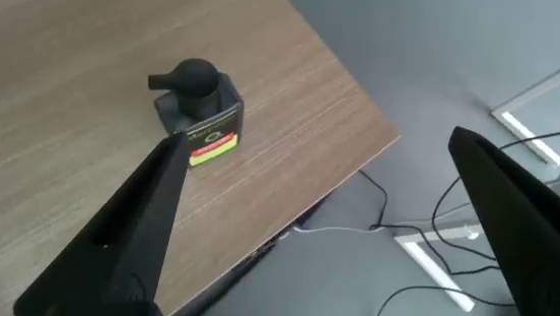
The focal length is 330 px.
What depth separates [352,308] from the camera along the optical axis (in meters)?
1.116

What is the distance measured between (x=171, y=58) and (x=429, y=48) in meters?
1.418

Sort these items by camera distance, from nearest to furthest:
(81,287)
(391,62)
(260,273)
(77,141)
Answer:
(81,287) → (77,141) → (260,273) → (391,62)

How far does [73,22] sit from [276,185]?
0.950 feet

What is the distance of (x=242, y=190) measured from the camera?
1.168ft

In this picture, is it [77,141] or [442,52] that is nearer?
[77,141]

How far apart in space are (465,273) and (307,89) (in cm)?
118.2

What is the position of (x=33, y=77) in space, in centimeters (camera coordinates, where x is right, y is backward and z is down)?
(-25.4, -34.9, -8.3)

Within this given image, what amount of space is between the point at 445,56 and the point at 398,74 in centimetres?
28.7

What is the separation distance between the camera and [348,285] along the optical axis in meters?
1.138

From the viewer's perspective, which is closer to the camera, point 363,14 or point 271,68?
point 271,68

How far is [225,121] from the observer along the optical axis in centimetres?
28.7

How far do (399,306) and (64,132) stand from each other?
1174 millimetres

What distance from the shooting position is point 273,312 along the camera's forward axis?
1070 mm

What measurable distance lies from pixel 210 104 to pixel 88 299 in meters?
0.203

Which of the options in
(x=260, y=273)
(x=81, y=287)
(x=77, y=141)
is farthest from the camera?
(x=260, y=273)

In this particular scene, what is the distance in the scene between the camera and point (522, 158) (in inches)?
53.48

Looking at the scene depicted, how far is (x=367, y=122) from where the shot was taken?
405 mm

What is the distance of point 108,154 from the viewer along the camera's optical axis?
34.1 cm

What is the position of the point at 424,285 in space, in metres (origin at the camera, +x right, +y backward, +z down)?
(0.533, -1.198, 0.467)

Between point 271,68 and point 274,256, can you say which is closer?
point 271,68

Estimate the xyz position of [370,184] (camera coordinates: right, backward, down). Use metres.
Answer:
(0.349, -1.259, 0.100)

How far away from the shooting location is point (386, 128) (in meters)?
0.408
